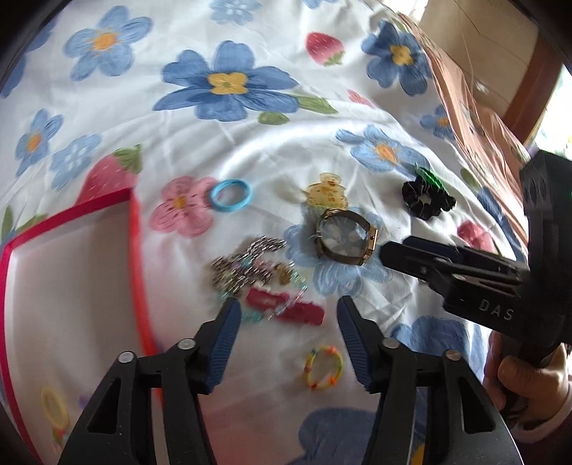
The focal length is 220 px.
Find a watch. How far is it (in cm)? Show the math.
Position in the image: (322, 249)
Edge pixels: (316, 230), (375, 243)
Apparent size = √((375 - 316)² + (243 - 230)²) = 60 px
Physical size ≈ 5.7 cm
Depth = focal length · physical size / apparent size = 220 · 5.7 / 60 = 20.9 cm
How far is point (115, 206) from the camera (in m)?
0.16
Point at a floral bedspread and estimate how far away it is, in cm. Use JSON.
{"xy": [314, 102], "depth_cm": 36.3}
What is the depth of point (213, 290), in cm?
16.2
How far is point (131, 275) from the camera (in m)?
0.12
